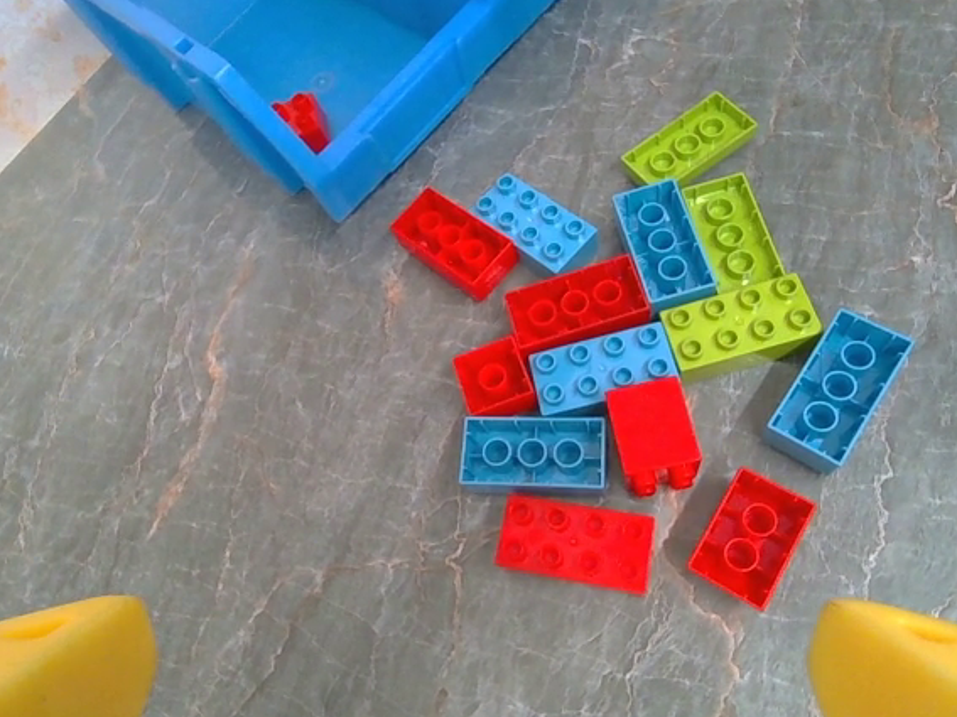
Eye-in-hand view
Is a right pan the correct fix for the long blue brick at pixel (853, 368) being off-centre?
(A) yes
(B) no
(A) yes
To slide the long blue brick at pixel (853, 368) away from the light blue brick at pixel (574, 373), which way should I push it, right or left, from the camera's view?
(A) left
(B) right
(B) right
